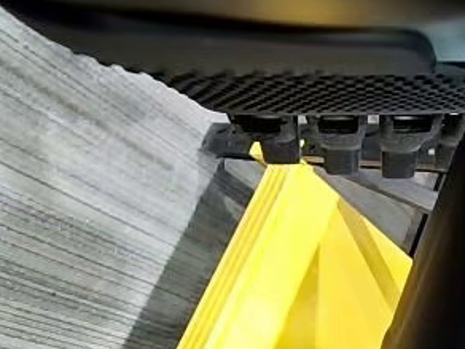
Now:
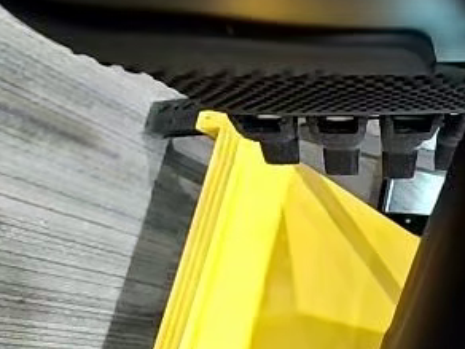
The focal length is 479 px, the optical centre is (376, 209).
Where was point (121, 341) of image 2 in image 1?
[139, 348]
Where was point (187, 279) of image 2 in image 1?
[217, 293]
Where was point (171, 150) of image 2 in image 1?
[221, 170]
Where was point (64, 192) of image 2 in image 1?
[113, 194]
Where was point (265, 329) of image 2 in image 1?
out of view
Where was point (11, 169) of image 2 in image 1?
[69, 166]
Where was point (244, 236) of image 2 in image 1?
[276, 265]
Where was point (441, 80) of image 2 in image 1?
on the gripper
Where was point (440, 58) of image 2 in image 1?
on the gripper
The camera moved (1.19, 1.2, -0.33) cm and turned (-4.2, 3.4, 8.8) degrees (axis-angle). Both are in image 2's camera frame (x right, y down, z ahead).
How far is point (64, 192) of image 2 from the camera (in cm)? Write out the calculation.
Same point in image 1: (113, 194)
Lens distortion: small
With the camera's turn undone = (113, 194) rotated by (4.2, -3.4, -8.8) degrees = (72, 202)
Parallax in y = 202 - 192 = 10 px
Pixels from centre = 202 - 209 = -7 px
Depth = (focal length * move down - pixels from centre * move ahead) / parallax = (479 * 1.2 - (-7) * (-0.33)) / 10 = (574.8 - 2.31) / 10 = 572.49 / 10 = 57.2 cm
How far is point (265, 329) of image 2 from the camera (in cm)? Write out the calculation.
Same point in image 1: out of view, so can't triangulate
Depth: about 57.8 cm
